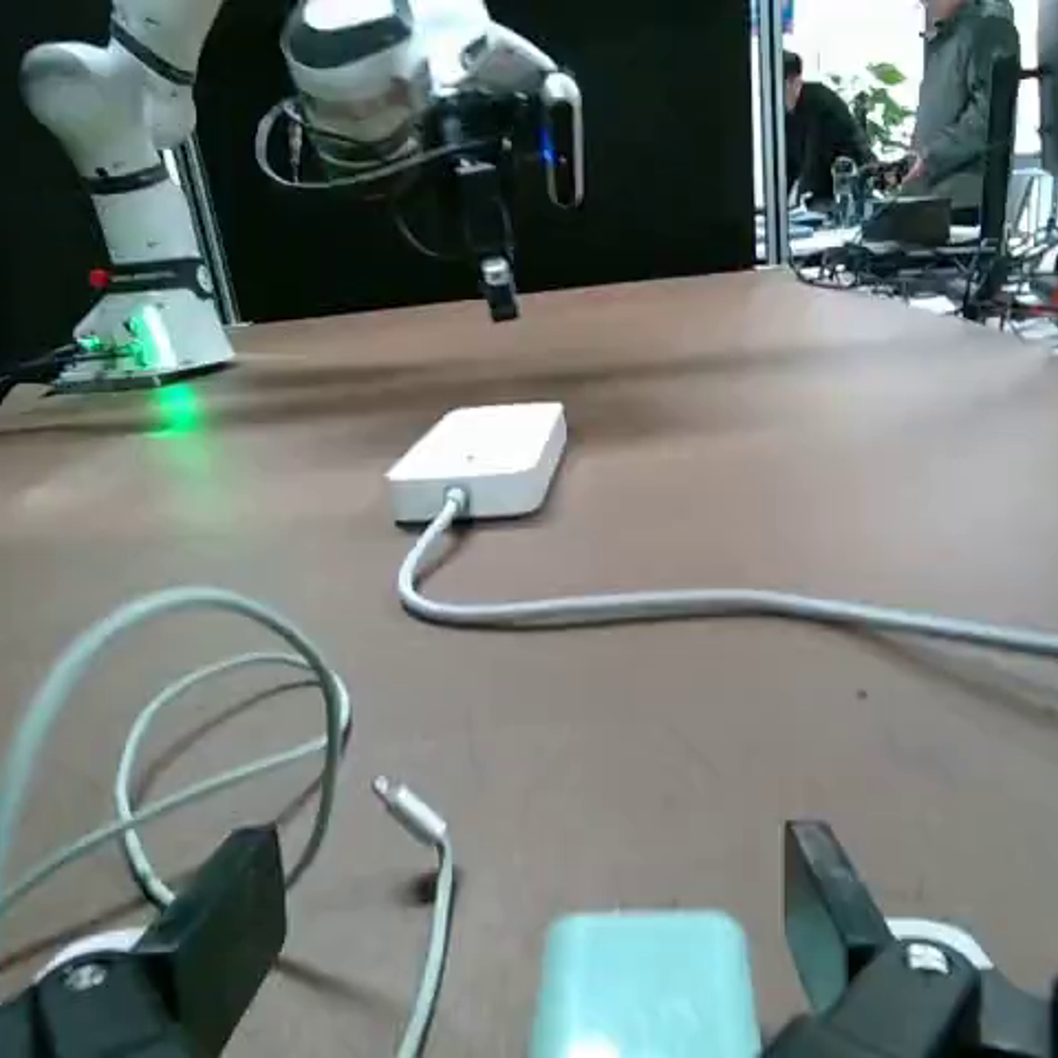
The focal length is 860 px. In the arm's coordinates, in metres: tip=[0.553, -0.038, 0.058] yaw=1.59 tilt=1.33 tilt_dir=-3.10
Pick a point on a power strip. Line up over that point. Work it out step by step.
Power strip: pixel (499, 452)
Going straight down, the gripper lands at: (556, 952)
Gap right in the picture ≈ -0.047 m
Gap up in the picture ≈ 0.369 m
Picture right, in the arm's axes = (cos(yaw), sin(yaw)) = (cos(1.59), sin(1.59)) = (-0.019, 1.000)
Picture up, in the arm's axes = (-sin(yaw), cos(yaw)) = (-1.000, -0.019)
Move = gap right × picture right + gap up × picture up = -0.047 × (-0.019, 1.000) + 0.369 × (-1.000, -0.019) = (-0.368, -0.054) m
New position = tip + move = (0.553, -0.038) + (-0.368, -0.054) = (0.185, -0.092) m
Length of the move = √((-0.368)² + (-0.054)²) = 0.372 m
Lined up to begin with (within 0.02 m)? 0.372 ≥ 0.02, so no
